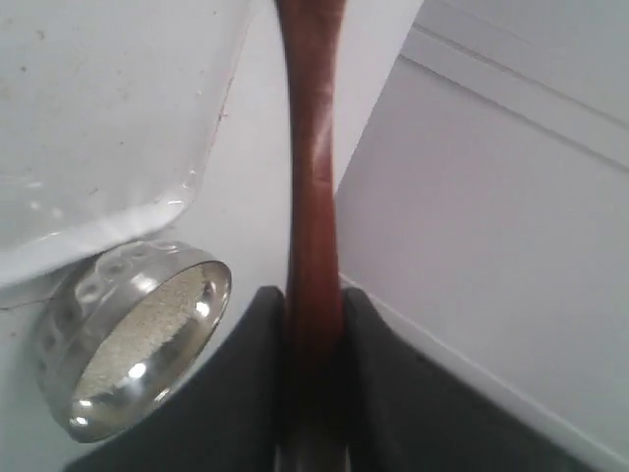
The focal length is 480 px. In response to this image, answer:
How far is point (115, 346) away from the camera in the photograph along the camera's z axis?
323mm

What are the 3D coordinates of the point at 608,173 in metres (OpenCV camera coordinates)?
(0.451, -0.063, 0.747)

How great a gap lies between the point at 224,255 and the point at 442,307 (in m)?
0.608

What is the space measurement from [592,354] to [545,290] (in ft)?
0.439

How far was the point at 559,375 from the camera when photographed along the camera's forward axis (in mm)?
887

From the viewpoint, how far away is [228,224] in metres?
0.450

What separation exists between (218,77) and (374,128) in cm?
59.8

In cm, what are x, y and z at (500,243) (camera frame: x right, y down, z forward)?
(33.2, 5.0, 86.2)

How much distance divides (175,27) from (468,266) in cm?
75.1

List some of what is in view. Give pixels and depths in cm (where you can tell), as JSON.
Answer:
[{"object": "brown wooden spoon", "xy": [313, 147]}, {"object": "bowl", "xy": [64, 329], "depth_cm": 28.2}]

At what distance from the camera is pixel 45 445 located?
0.371 meters

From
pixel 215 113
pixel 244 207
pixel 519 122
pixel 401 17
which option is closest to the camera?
pixel 215 113

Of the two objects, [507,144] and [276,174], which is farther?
[507,144]

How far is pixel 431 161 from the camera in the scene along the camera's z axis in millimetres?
873

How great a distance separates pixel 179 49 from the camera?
0.965 feet

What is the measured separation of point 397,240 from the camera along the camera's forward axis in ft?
3.135

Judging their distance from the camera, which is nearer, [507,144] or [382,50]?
[382,50]

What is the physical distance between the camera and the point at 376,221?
96.4 cm
